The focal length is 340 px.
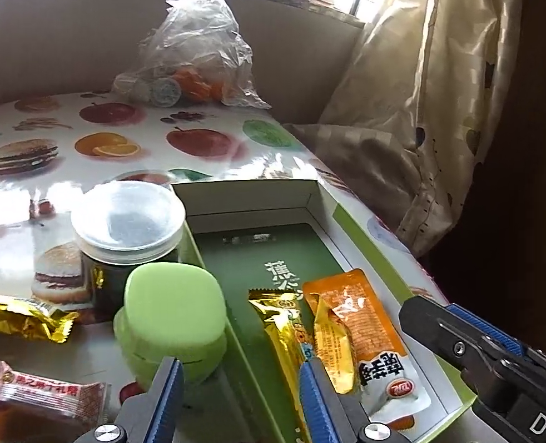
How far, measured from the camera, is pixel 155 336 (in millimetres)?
131

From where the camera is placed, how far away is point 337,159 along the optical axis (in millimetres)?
680

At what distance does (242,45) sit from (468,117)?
457 mm

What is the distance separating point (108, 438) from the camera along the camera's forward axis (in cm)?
6.3

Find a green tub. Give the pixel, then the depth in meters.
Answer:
[174, 329], 0.137 meters

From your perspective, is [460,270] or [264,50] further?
[460,270]

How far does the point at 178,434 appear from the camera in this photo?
0.152 meters

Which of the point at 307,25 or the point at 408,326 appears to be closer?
the point at 408,326

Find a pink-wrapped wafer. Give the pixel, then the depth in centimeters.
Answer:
(43, 397), 12.6 centimeters

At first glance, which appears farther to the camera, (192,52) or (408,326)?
(192,52)

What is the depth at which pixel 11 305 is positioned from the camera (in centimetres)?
15.4

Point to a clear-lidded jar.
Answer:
(129,224)

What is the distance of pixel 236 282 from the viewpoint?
0.808ft

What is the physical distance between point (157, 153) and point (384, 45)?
59.1cm

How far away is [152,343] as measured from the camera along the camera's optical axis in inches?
5.14

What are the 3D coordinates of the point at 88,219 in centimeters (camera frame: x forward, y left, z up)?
(17.7, 10.5, 0.4)

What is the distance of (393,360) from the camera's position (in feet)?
0.678

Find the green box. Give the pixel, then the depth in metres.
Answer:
[257,191], 0.307 metres

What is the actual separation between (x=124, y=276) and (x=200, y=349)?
0.075 m

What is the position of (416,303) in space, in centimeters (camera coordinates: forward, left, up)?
(14.2, -6.5, -3.5)

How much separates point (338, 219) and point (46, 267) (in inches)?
9.81
